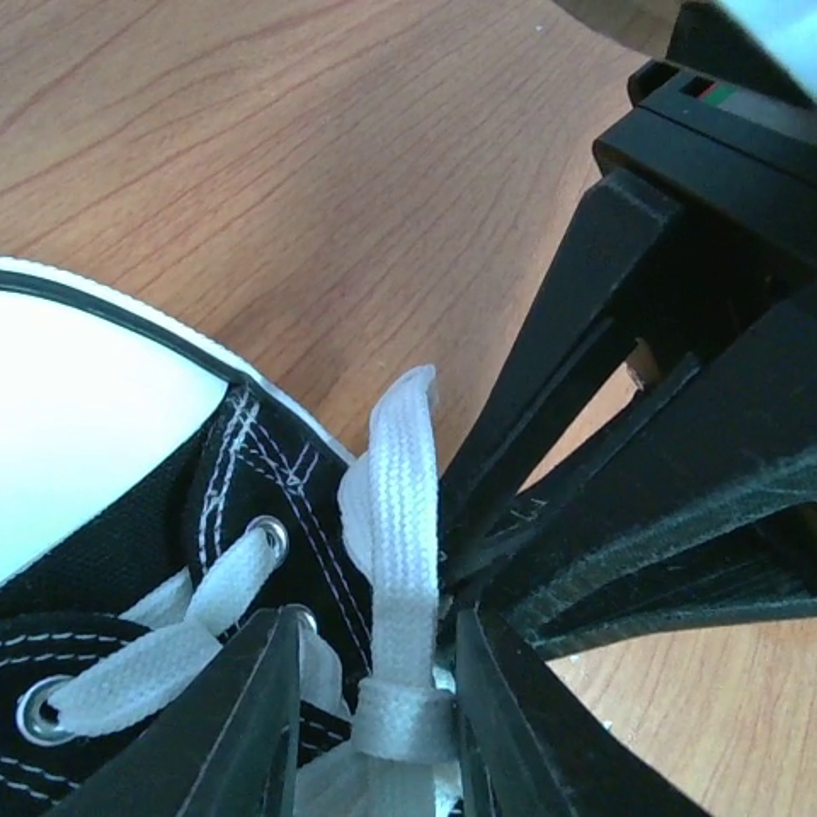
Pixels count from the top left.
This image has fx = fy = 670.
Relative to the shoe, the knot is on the right in the image.
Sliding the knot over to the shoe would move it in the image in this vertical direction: up.
